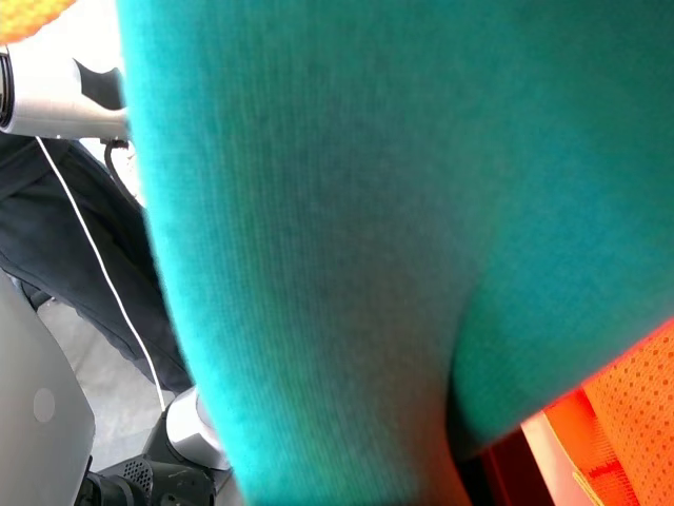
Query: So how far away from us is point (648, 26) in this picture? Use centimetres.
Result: It's about 4.8cm away.
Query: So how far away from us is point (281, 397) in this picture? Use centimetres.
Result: It's about 5.4cm away.
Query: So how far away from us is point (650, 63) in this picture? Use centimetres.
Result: It's about 4.9cm away.
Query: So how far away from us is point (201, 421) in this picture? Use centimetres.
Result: It's about 35.1cm away.
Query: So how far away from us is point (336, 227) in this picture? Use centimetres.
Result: It's about 5.1cm away.
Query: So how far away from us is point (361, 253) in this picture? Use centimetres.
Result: It's about 5.2cm away.
